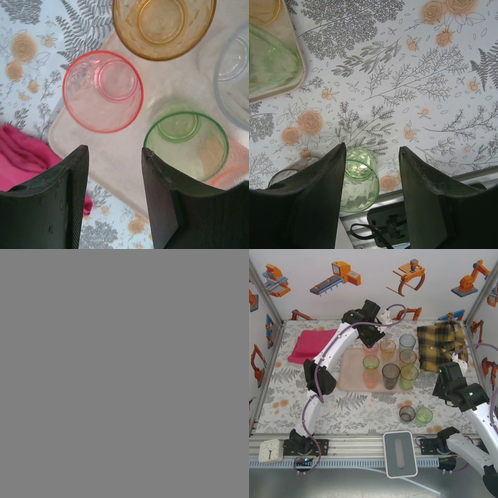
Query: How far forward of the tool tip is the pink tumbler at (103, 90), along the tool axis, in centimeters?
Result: About 14.5 cm.
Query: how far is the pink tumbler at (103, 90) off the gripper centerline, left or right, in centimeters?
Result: Left 1.6 cm.
